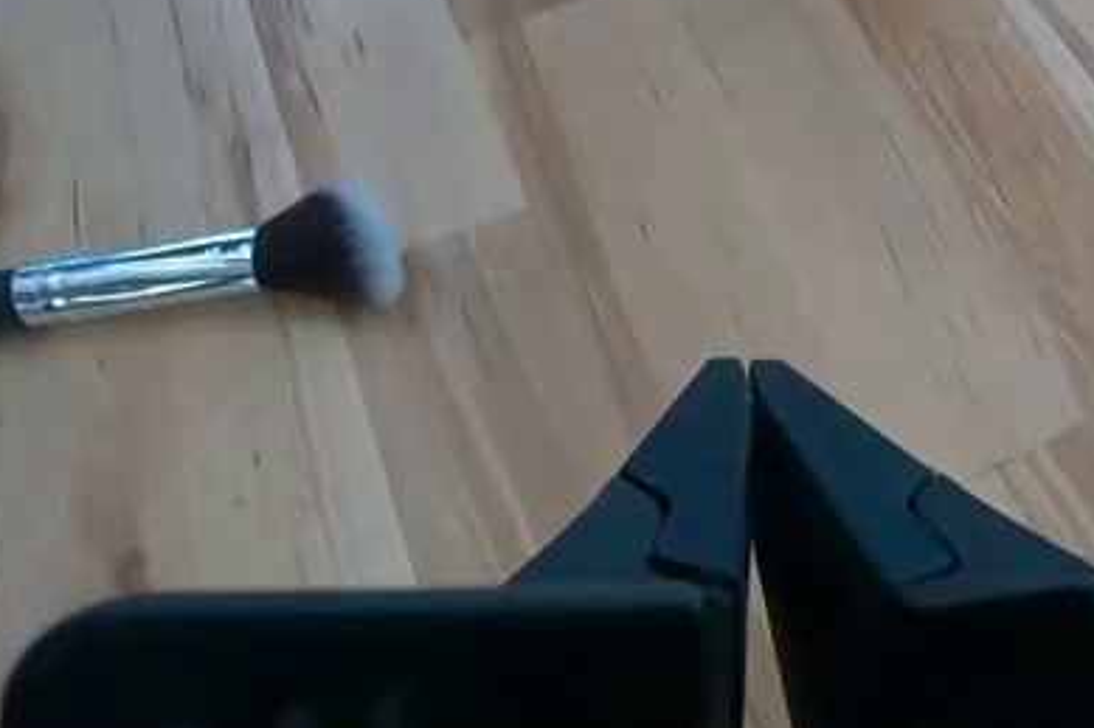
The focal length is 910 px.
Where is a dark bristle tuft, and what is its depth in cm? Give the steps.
Position in the image: (327, 245)
Endpoints: (256, 231), (401, 250)
Size in pixels = √((401 − 256)² + (250 − 231)²) = 146 px
Real size ≈ 2.8 cm
Depth = focal length × real size ÷ size in pixels = 910 × 2.8 ÷ 146 = 17.5 cm
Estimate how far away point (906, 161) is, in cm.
19.9
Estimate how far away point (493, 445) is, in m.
0.169
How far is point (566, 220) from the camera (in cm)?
19.1
